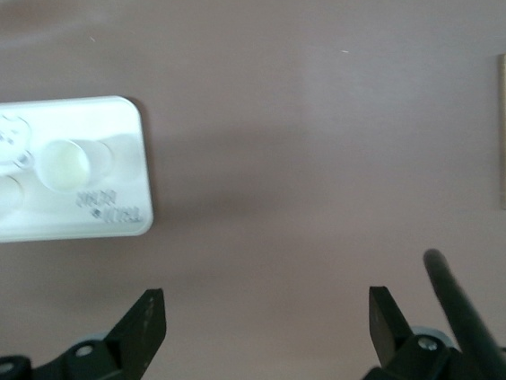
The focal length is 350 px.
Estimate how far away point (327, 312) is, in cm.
58.1
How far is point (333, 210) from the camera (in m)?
0.553
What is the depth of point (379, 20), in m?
0.505
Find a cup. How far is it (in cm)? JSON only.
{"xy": [68, 164], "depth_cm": 50.8}
